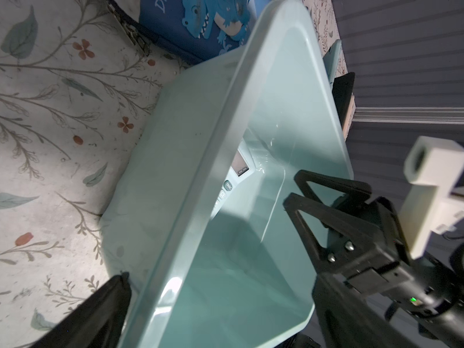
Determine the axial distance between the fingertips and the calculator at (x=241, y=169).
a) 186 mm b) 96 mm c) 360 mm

a)

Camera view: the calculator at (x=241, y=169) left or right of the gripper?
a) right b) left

a)

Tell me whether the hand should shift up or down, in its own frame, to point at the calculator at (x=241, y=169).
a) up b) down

b)

